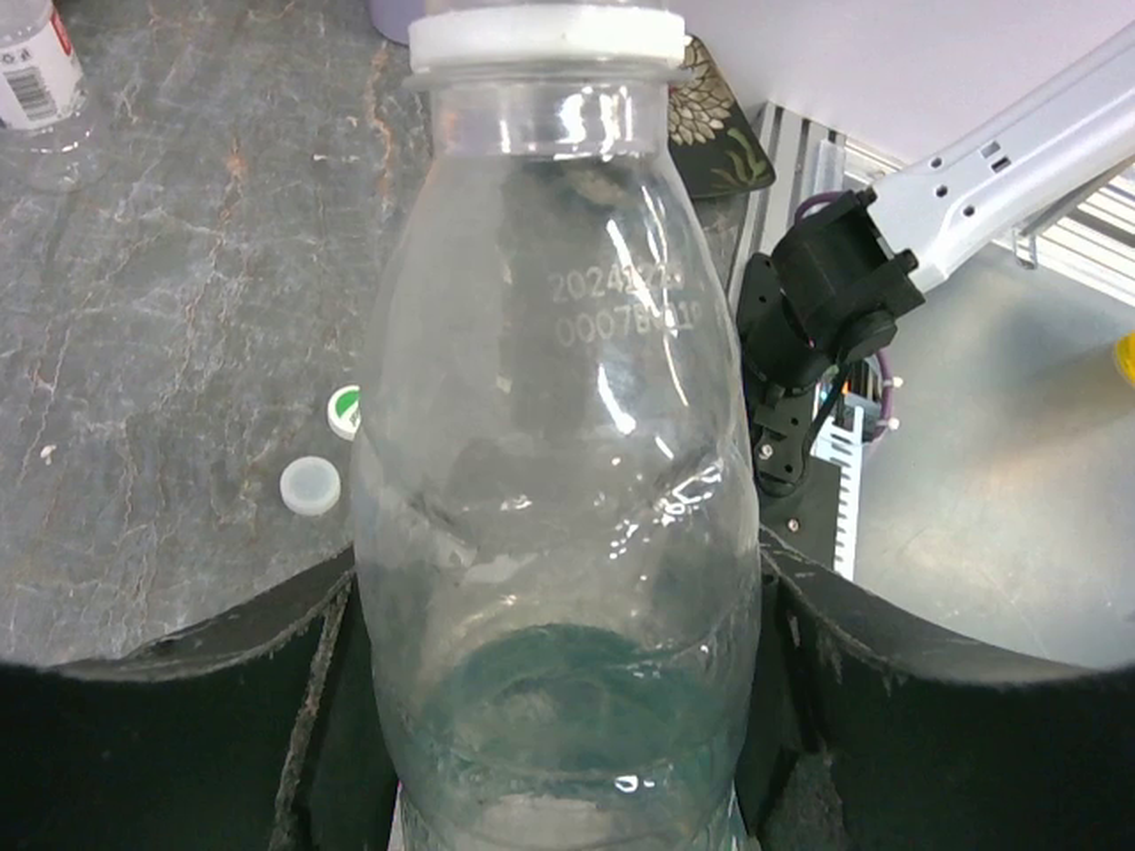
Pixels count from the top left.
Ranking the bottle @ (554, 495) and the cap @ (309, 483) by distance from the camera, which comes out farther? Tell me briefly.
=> The cap is deeper.
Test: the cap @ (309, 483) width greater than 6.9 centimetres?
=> No.
